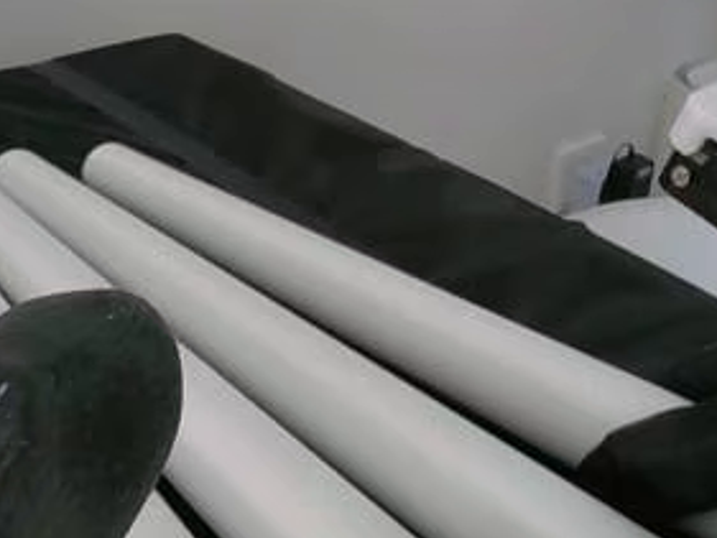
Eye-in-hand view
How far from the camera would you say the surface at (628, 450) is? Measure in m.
0.27

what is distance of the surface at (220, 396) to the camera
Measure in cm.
29

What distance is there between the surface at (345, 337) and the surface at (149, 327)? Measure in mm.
259

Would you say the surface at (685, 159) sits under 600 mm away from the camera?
yes

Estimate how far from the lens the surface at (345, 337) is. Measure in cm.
35

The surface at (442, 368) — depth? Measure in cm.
32

